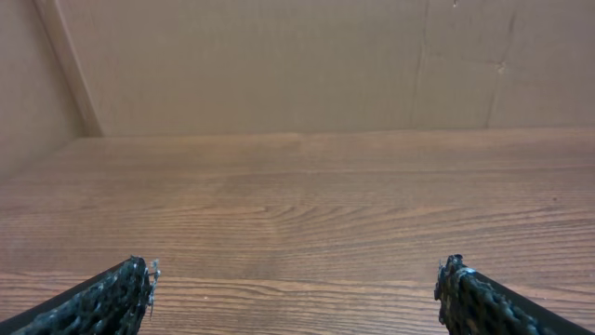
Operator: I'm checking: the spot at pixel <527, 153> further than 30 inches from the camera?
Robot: No
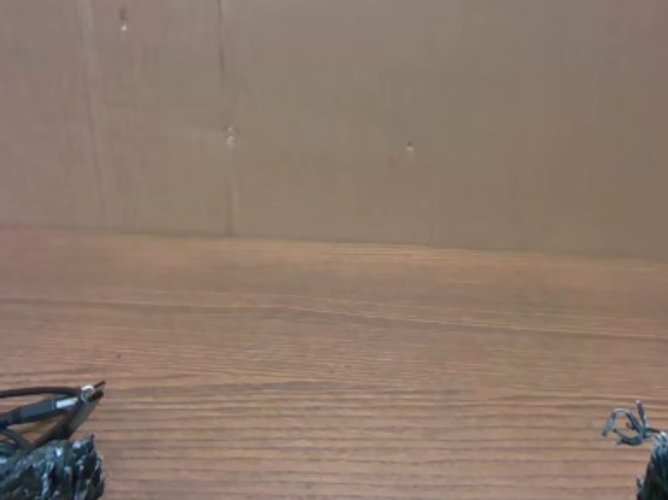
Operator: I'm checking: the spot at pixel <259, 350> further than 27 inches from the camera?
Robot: No
